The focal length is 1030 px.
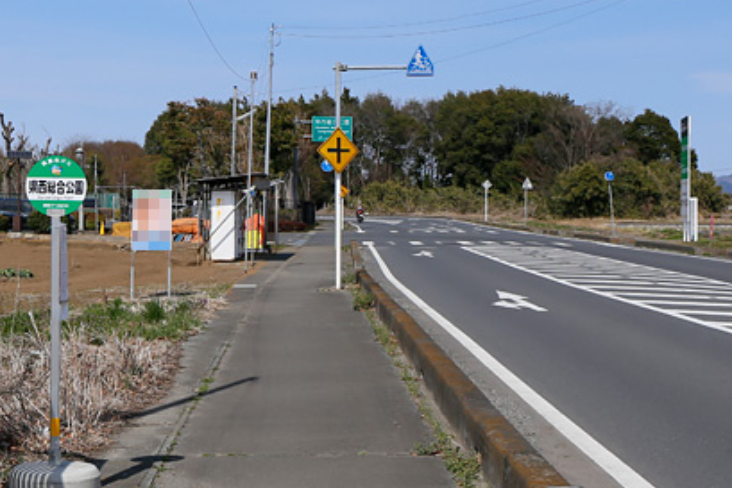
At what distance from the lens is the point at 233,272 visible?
2688 cm

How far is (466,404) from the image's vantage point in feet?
24.8

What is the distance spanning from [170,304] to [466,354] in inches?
247

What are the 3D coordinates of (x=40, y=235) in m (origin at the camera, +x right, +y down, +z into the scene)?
(-14.86, -0.40, 46.28)

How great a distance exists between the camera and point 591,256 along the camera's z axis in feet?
101

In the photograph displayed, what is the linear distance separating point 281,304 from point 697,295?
734 centimetres

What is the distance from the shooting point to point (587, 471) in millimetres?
6833

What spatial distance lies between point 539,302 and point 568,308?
3.09 feet

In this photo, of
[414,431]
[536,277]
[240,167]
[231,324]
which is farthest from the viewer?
[240,167]

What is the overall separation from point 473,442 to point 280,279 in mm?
16886

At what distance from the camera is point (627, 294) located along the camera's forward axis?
18844 mm

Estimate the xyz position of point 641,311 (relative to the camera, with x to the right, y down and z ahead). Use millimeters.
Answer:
(4174, 1026, 15843)

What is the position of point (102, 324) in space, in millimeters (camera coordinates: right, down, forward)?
(-3395, 1041, 13173)

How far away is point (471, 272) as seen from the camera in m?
24.4

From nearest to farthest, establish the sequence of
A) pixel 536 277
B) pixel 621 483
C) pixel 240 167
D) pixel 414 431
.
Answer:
pixel 621 483, pixel 414 431, pixel 536 277, pixel 240 167

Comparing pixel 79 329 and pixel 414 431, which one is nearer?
pixel 414 431

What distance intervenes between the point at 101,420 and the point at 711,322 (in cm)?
927

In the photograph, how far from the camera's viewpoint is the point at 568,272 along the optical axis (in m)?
24.2

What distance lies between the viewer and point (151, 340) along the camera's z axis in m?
12.5

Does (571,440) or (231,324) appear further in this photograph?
(231,324)

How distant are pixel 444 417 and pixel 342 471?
186cm

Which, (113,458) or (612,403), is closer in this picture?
(113,458)

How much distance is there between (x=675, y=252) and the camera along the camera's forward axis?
110ft
